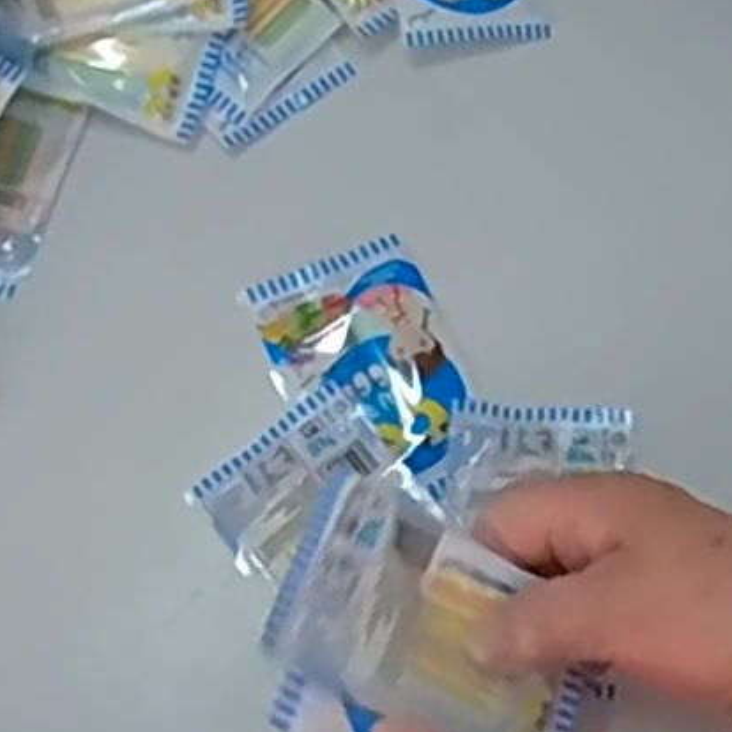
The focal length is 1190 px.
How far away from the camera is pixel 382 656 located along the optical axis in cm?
33.9

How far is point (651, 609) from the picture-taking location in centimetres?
31.2

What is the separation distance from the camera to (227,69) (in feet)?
1.597

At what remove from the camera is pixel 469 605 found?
357mm

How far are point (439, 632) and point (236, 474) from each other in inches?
4.66

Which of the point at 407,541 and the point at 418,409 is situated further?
the point at 418,409

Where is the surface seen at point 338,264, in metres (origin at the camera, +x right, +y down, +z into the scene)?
(-0.010, -0.039, 0.463)

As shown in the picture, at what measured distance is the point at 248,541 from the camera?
426 mm

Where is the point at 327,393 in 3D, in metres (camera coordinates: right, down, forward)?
(-0.014, 0.010, 0.442)

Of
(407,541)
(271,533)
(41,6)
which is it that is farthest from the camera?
(41,6)

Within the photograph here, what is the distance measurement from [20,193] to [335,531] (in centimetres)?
21.4

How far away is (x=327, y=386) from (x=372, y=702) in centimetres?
14.0

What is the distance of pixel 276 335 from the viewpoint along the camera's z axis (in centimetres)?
45.6

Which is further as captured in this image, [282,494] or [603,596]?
[282,494]

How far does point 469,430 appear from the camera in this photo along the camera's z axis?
43.5 cm

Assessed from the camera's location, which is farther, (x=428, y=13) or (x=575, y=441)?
(x=428, y=13)

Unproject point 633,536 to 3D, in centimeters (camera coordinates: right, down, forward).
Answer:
(7.4, 4.7, 32.6)

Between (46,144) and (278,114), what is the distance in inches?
3.65

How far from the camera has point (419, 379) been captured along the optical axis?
445mm

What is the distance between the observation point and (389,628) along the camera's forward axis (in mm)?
343

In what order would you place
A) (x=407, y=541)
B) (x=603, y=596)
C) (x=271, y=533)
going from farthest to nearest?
(x=271, y=533) > (x=407, y=541) > (x=603, y=596)

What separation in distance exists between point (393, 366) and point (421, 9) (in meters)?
0.152
